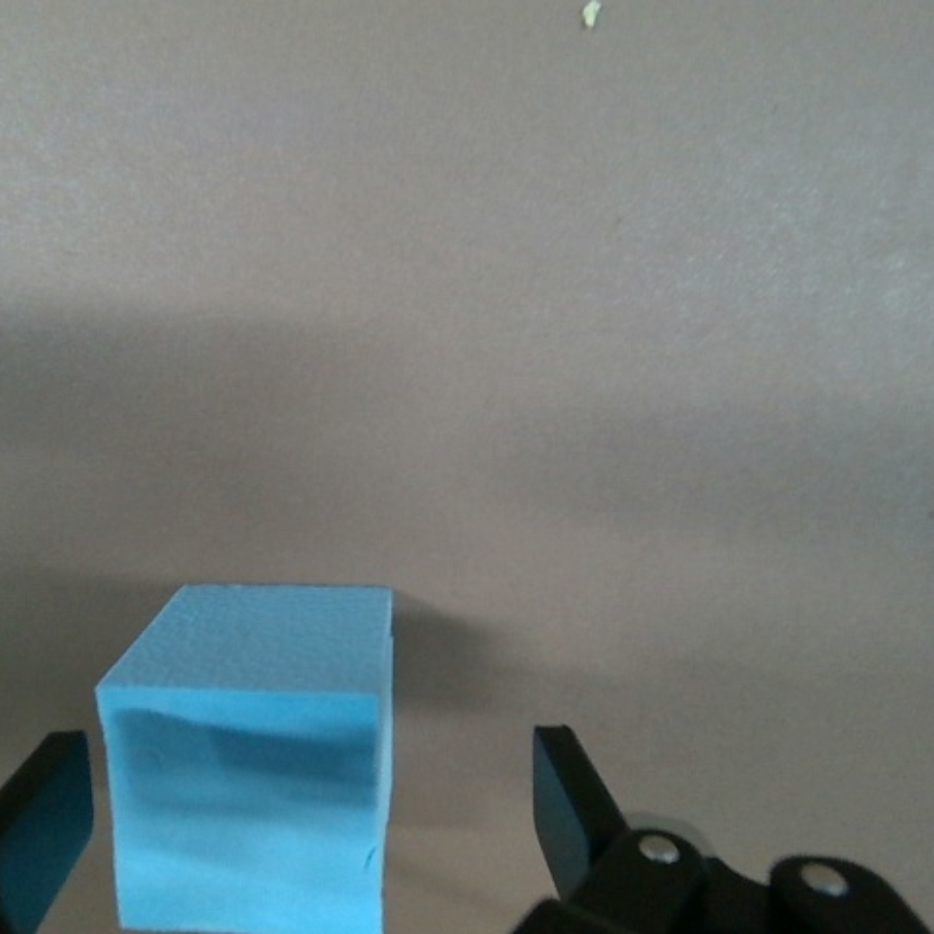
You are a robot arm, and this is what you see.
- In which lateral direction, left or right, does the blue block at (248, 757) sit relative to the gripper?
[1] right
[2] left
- [2]
